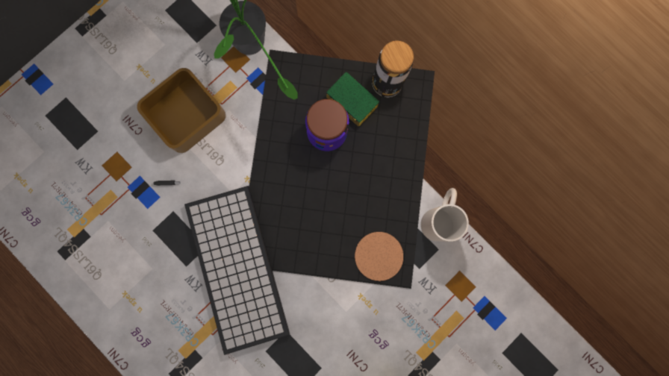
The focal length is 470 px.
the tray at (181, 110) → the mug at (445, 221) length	57.9 centimeters
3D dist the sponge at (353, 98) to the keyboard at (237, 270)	40.6 centimeters
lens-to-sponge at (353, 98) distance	93.0 centimeters
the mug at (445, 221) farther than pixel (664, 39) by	28.1 centimeters
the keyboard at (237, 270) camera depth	90.4 centimeters
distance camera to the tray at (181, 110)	95.5 centimeters
